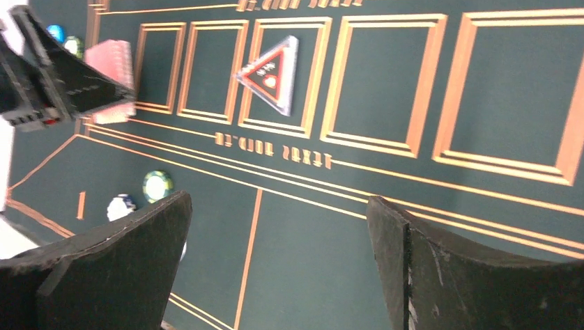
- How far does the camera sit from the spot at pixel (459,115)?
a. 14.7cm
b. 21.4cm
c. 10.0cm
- b. 21.4cm
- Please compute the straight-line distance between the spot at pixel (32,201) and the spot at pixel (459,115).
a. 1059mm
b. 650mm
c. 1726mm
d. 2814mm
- b. 650mm
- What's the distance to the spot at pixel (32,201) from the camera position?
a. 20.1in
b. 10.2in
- a. 20.1in
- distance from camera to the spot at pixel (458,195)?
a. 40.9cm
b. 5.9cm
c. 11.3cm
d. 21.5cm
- d. 21.5cm
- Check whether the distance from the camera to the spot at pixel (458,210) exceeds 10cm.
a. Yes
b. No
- a. Yes
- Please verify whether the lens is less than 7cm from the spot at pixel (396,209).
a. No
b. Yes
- a. No
